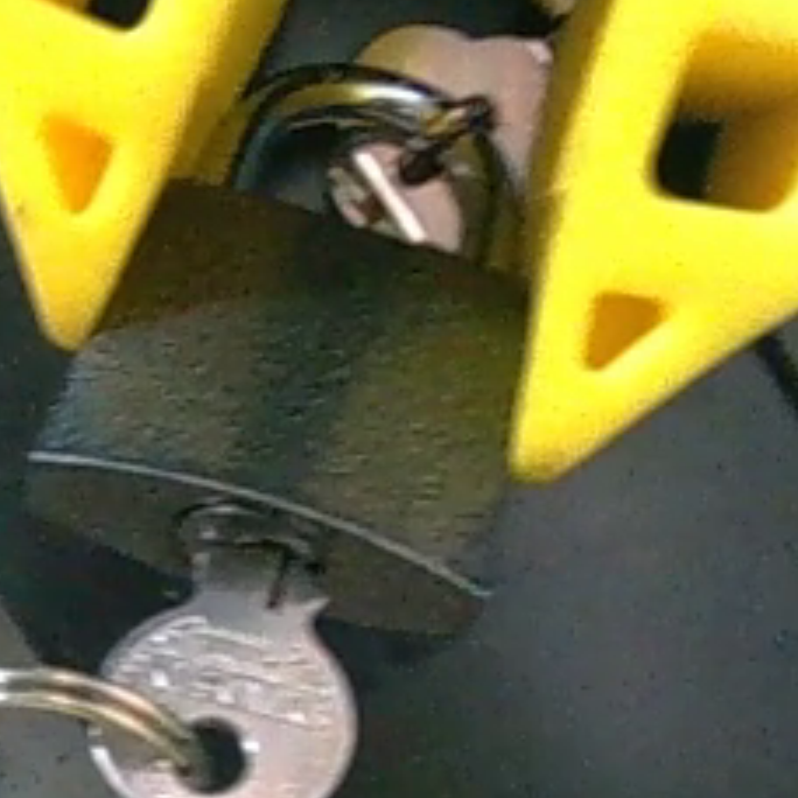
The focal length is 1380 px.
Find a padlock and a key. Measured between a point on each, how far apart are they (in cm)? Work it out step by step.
Padlock: pixel (292, 369), depth ≈ 9.4 cm
Key: pixel (239, 659), depth ≈ 9.6 cm
Gap in the image plane ≈ 2.0 cm
Depth gap = 9.6 − 9.4 = 0.2 cm
Straight-line distance = √(gap in the image plane² + depth gap²) = √(2.0² + 0.2²) = 2.0 cm
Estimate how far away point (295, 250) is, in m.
0.097
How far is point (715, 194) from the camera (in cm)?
9.1
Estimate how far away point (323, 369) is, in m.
0.094
